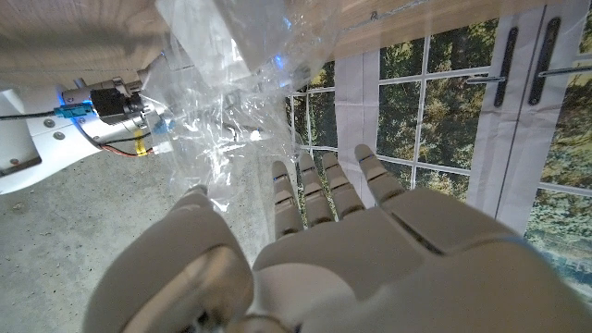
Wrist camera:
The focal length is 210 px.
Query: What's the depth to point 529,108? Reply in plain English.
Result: Roughly 37.4 cm from the viewpoint.
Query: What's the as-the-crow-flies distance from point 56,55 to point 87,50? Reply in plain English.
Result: approx 5.2 cm
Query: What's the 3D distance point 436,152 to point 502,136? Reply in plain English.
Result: I get 11.8 cm.
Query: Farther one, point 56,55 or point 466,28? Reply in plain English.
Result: Farther: point 466,28
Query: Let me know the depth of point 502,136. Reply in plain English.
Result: Around 40.9 cm.
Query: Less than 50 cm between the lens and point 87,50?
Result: yes
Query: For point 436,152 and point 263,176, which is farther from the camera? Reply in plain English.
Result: Point 263,176, it's more distant.
